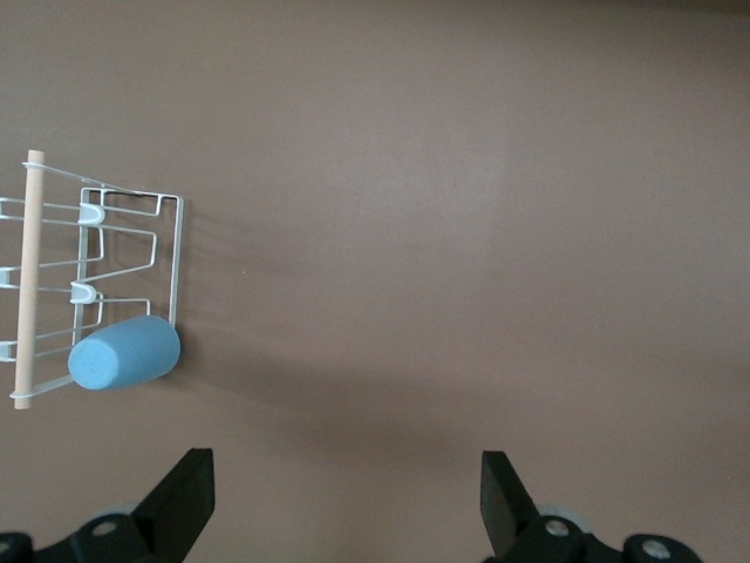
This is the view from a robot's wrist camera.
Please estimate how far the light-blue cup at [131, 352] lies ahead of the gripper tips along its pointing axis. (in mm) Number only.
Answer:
314
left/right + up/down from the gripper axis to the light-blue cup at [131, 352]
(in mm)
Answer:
253 left, then 36 down
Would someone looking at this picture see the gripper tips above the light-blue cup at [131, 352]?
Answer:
no
